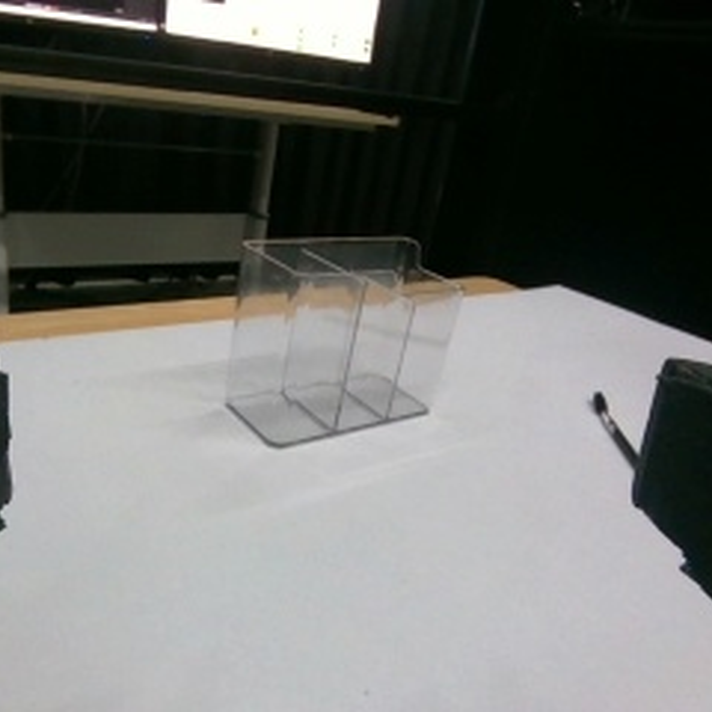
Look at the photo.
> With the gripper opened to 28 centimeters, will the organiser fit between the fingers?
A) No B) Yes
B
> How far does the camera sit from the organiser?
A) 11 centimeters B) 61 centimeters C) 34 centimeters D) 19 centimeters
C
